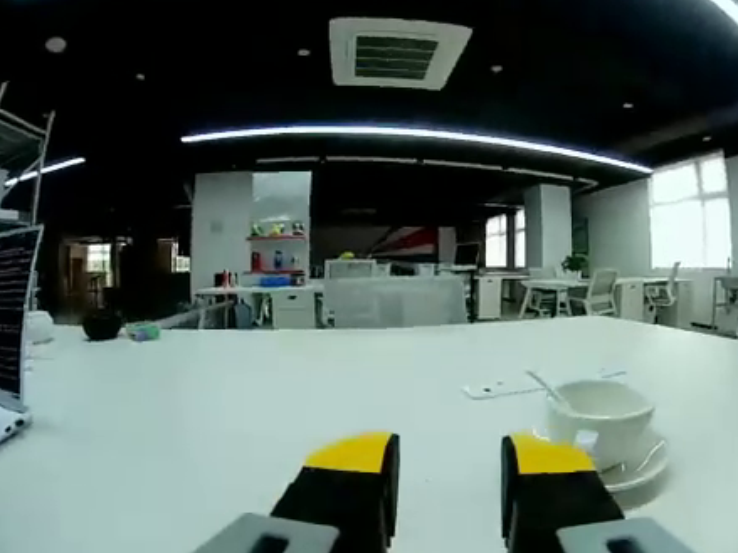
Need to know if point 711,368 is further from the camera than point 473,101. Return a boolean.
false

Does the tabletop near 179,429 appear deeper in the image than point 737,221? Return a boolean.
false

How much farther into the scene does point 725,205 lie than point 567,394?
2.62 metres

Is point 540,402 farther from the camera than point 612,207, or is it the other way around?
point 612,207

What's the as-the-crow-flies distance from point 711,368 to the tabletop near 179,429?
0.83 metres

